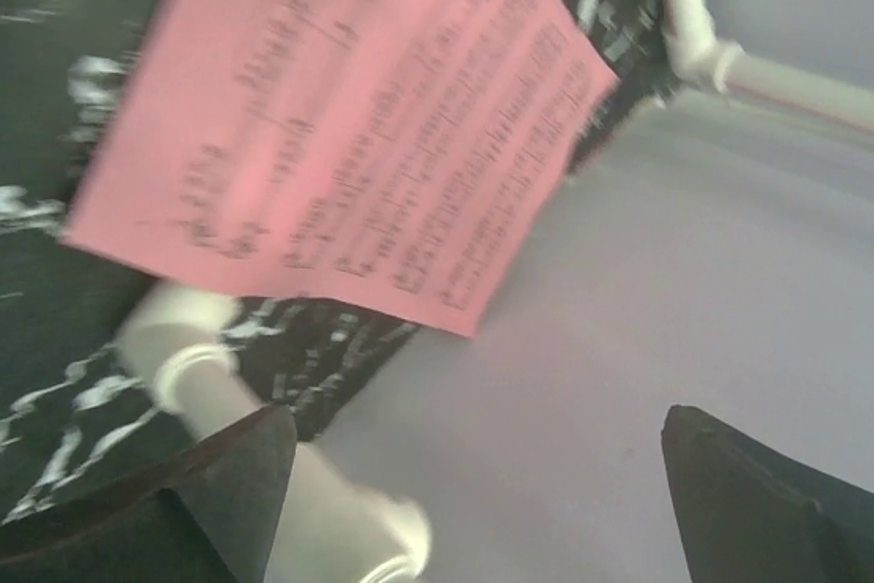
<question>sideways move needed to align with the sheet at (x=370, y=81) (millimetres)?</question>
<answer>left by 46 millimetres</answer>
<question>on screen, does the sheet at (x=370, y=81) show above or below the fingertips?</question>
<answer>above</answer>
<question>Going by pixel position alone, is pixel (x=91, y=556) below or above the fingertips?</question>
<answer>below</answer>
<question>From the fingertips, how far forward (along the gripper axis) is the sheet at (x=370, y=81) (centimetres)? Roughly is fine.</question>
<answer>about 20 centimetres</answer>
